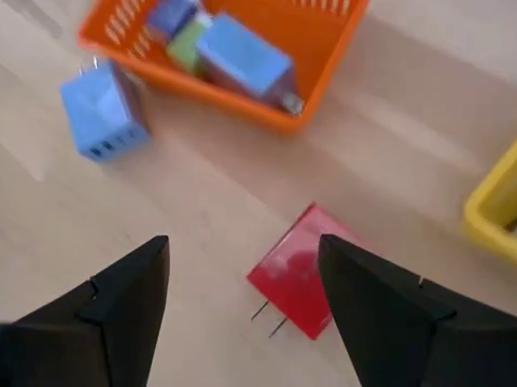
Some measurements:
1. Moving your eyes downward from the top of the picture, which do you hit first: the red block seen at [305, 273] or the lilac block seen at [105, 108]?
The lilac block
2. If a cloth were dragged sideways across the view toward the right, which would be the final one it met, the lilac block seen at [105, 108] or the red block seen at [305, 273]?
The red block
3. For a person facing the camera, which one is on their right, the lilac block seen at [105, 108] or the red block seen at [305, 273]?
The lilac block
